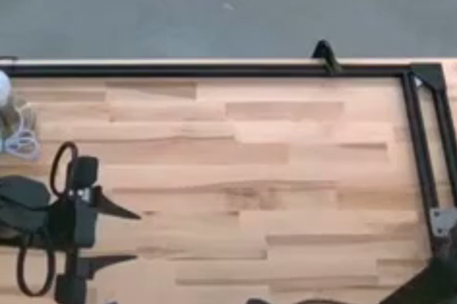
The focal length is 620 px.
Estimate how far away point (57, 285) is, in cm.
77.2
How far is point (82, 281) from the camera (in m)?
0.749
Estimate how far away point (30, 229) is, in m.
0.734
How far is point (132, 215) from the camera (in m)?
0.814
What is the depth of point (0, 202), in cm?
65.4
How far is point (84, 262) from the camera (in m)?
0.764
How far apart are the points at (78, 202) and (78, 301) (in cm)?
12.7
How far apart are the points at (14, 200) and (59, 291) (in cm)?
15.9
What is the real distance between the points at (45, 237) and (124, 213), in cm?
11.6
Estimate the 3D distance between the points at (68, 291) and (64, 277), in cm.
1.7
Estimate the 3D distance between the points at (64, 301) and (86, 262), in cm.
5.3
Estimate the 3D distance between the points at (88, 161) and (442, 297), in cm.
43.7
